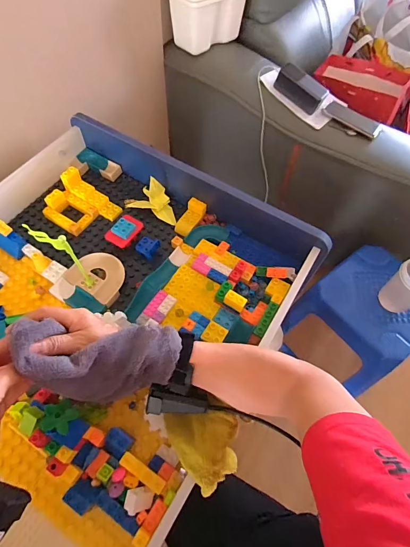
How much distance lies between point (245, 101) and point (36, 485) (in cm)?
92.0

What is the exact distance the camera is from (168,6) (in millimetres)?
797

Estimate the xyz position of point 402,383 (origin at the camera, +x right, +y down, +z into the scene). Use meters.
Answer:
(0.780, 0.436, 1.268)

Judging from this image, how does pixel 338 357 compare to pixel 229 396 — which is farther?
pixel 338 357

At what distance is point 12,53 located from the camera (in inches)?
28.55

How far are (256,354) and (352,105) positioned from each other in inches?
37.23

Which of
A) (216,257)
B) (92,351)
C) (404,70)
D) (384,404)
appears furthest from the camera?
(384,404)

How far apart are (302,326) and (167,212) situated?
2.509 feet

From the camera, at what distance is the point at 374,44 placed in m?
0.974

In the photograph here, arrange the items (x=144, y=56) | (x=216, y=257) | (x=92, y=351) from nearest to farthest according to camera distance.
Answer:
1. (x=92, y=351)
2. (x=216, y=257)
3. (x=144, y=56)

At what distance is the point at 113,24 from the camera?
71.4 cm

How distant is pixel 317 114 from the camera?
32.88 inches

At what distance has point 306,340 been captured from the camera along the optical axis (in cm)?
116.9

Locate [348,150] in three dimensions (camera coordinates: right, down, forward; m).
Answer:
(0.373, -0.320, 0.836)

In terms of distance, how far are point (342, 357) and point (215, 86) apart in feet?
3.096

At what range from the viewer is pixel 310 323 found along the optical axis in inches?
45.62

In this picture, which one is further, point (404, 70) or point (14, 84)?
point (404, 70)

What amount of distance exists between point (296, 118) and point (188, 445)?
0.801 m

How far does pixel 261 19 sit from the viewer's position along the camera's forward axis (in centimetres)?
89.0

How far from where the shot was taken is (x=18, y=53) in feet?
2.409

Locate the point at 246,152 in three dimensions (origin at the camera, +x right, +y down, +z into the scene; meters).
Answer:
(0.125, -0.363, 0.959)

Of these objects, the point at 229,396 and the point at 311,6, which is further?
the point at 311,6

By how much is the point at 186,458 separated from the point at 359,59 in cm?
119.2
